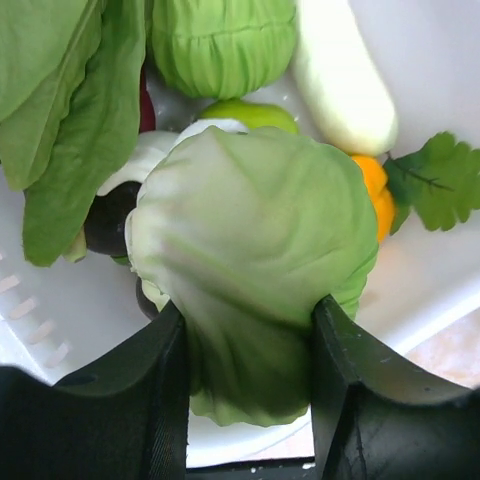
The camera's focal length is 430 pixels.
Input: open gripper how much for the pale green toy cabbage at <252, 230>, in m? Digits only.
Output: 0.074
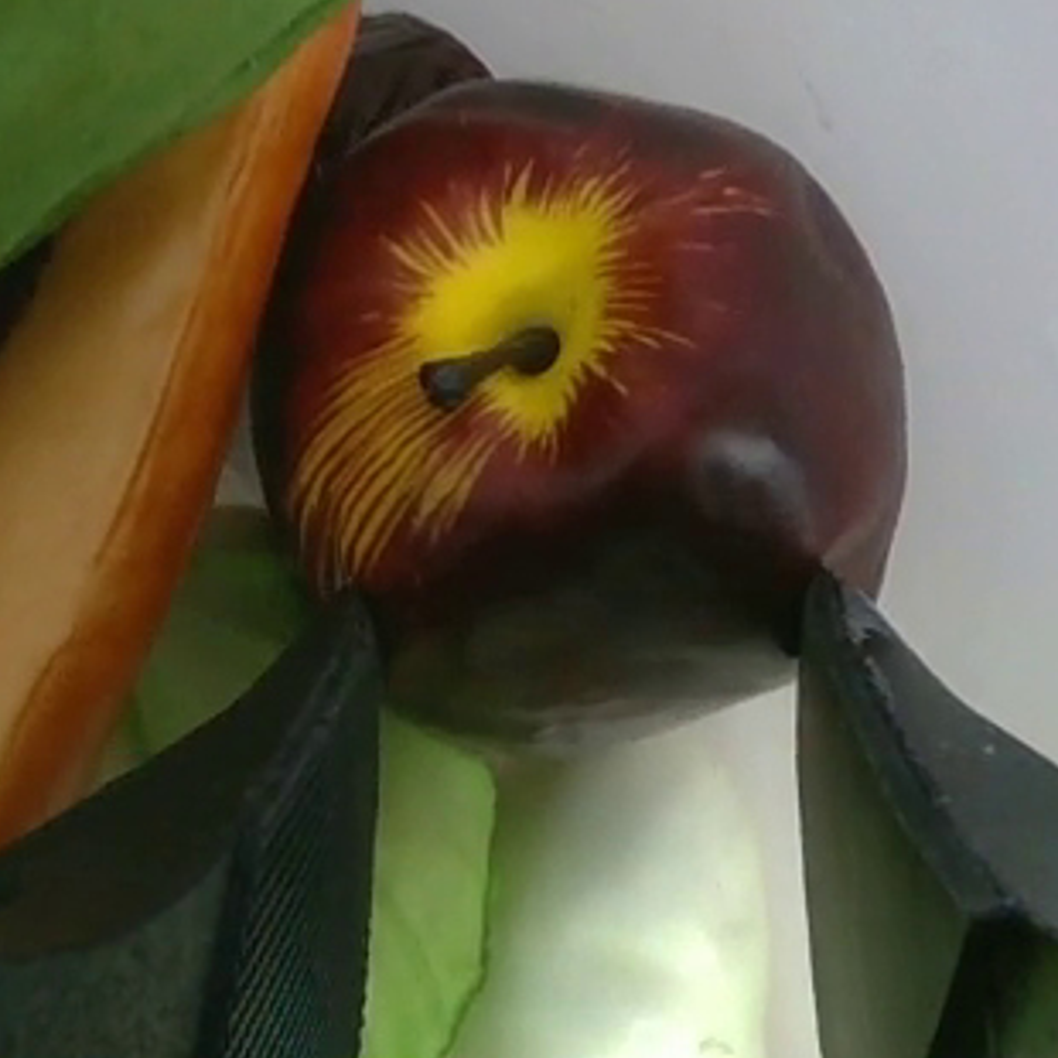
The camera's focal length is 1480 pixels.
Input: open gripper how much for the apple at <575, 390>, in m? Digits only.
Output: 0.064
